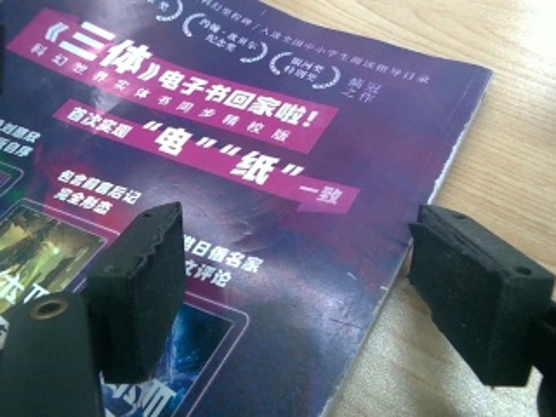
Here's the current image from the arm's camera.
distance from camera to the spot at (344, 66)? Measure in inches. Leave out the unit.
5.7
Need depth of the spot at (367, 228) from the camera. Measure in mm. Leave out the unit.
107
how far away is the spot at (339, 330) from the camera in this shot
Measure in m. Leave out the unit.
0.093
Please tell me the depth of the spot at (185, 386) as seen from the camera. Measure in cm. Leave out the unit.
8.9
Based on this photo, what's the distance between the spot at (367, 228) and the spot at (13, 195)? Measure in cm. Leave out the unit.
11.4
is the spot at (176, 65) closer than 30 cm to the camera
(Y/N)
Y
